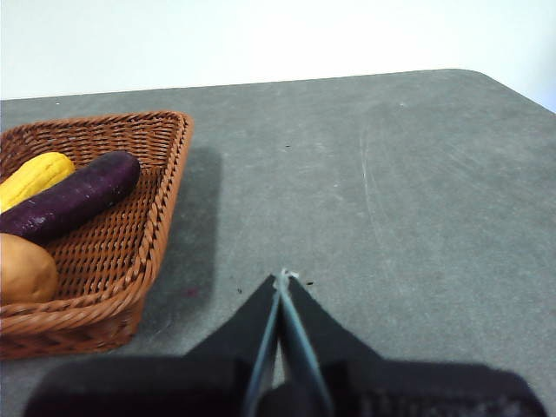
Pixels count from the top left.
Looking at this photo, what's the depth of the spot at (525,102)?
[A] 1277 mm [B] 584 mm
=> B
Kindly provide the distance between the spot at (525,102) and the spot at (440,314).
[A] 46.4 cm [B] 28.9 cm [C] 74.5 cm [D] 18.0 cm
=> A
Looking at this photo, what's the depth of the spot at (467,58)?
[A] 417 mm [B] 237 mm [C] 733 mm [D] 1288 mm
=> C
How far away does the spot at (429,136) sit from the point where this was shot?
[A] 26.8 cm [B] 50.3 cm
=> B
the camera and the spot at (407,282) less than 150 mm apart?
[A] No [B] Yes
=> A
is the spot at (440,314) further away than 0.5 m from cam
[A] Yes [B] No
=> B
